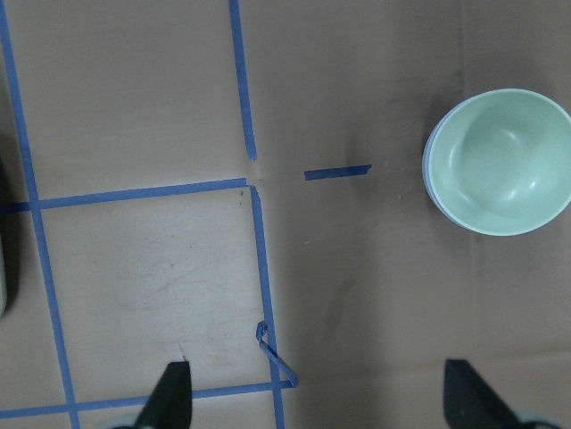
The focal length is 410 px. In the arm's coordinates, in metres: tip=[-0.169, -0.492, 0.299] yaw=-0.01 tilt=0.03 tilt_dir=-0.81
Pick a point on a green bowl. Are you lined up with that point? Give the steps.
Green bowl: at (505, 161)
Where the gripper would land: (293, 233)
Error right in the image ≈ 0.226 m
Error up in the image ≈ 0.078 m
Image right, in the arm's axes = (cos(yaw), sin(yaw)) = (cos(-0.01), sin(-0.01)) = (1.000, -0.010)
Image up, in the arm's axes = (-sin(yaw), cos(yaw)) = (0.010, 1.000)
Move = error right · image right + error up · image up = 0.226 · (1.000, -0.010) + 0.078 · (0.010, 1.000) = (0.227, 0.076) m
Target = tip + move = (-0.169, -0.492) + (0.227, 0.076) = (0.058, -0.416) m
Length of the move = √(0.227² + 0.076²) = 0.239 m
Lined up (within 0.02 m)? 0.239 ≥ 0.02, so no
